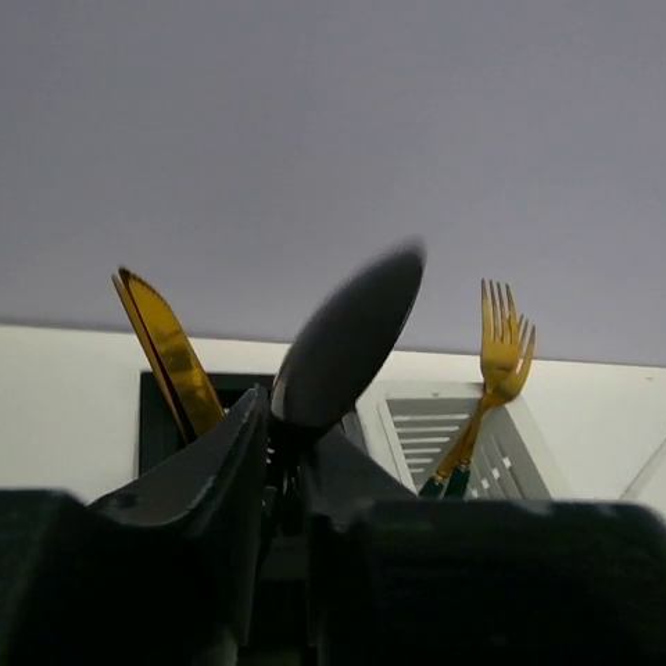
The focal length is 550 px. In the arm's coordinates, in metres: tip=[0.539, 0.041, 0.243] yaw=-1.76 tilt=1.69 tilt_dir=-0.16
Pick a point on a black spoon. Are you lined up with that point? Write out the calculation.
Black spoon: pixel (347, 340)
Where the gripper would land if lowered vertically: (195, 653)
Error right in the picture ≈ 0.003 m
Error up in the picture ≈ -0.022 m, after correcting for the viewing angle (in raw pixels, the point is above the landing spot)
Picture right, in the arm's axes = (cos(yaw), sin(yaw)) = (cos(-1.76), sin(-1.76)) = (-0.188, -0.982)
Picture up, in the arm's axes = (-sin(yaw), cos(yaw)) = (0.982, -0.188)
Move = error right × picture right + error up × picture up = 0.003 × (-0.188, -0.982) + (-0.022) × (0.982, -0.188) = (-0.022, 0.001) m
Goal = tip + move = (0.539, 0.041) + (-0.022, 0.001) = (0.517, 0.042) m
Distance to move = √((-0.022)² + 0.001²) = 0.022 m
Lined up (within 0.02 m)? 0.022 ≥ 0.02, so no
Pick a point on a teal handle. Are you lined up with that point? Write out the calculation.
Teal handle: pixel (458, 484)
Where the gripper would land if lowered vertically: (195, 653)
Error right in the picture ≈ 0.130 m
Error up in the picture ≈ 0.074 m
Picture right, in the arm's axes = (cos(yaw), sin(yaw)) = (cos(-1.76), sin(-1.76)) = (-0.188, -0.982)
Picture up, in the arm's axes = (-sin(yaw), cos(yaw)) = (0.982, -0.188)
Move = error right × picture right + error up × picture up = 0.130 × (-0.188, -0.982) + 0.074 × (0.982, -0.188) = (0.048, -0.142) m
Goal = tip + move = (0.539, 0.041) + (0.048, -0.142) = (0.587, -0.101) m
Distance to move = √(0.048² + (-0.142)²) = 0.150 m
Lined up (within 0.02 m)? 0.150 ≥ 0.02, so no
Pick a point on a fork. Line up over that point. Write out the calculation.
Fork: pixel (501, 340)
Where the gripper would land if lowered vertically: (195, 653)
Error right in the picture ≈ 0.131 m
Error up in the picture ≈ 0.122 m
Picture right, in the arm's axes = (cos(yaw), sin(yaw)) = (cos(-1.76), sin(-1.76)) = (-0.188, -0.982)
Picture up, in the arm's axes = (-sin(yaw), cos(yaw)) = (0.982, -0.188)
Move = error right × picture right + error up × picture up = 0.131 × (-0.188, -0.982) + 0.122 × (0.982, -0.188) = (0.095, -0.152) m
Goal = tip + move = (0.539, 0.041) + (0.095, -0.152) = (0.634, -0.111) m
Distance to move = √(0.095² + (-0.152)²) = 0.179 m
Lined up already (within 0.02 m)? 0.179 ≥ 0.02, so no
